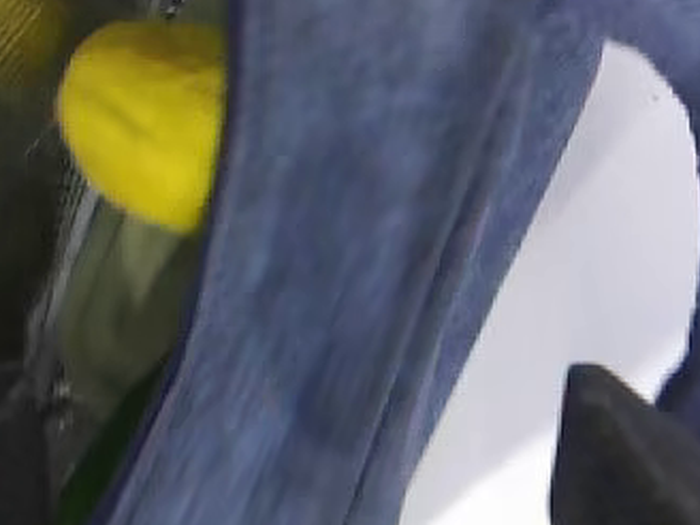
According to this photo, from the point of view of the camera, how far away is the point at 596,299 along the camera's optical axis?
0.307 metres

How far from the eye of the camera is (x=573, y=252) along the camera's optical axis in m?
0.311

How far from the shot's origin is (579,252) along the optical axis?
31.1 centimetres

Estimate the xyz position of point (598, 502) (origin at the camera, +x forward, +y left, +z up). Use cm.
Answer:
(10.7, -2.5, -2.4)

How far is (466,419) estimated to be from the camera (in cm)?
32.0

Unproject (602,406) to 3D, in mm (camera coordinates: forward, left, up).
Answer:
(108, -25, -14)

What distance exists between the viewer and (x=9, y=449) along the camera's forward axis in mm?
105

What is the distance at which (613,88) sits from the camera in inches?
12.24

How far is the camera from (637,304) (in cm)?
30.3

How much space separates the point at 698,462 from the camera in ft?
0.323

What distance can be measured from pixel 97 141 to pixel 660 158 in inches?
6.26

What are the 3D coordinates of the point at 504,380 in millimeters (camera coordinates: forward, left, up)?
(316, -46, -35)

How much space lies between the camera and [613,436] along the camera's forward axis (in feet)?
0.339
